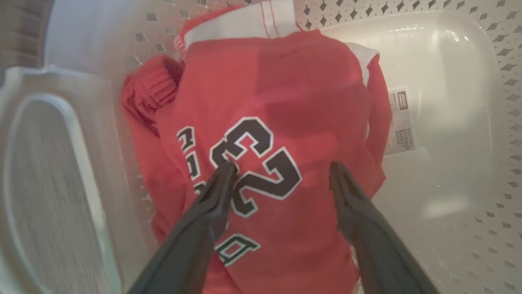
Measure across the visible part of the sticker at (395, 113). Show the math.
True span: about 6.0 cm
Edges: (392, 88), (400, 152)
Span in the image = sqrt((400 - 392)^2 + (152 - 88)^2) = 64 px
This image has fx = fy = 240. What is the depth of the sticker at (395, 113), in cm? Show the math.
Depth = focal length * true span / span in the image = 240 * 6.0 / 64 = 22.5 cm
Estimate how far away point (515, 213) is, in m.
0.179
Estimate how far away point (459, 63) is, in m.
0.199
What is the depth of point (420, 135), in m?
0.225
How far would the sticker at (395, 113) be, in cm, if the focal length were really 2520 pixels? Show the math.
Depth = focal length * true span / span in the image = 2520 * 6.0 / 64 = 236.2 cm
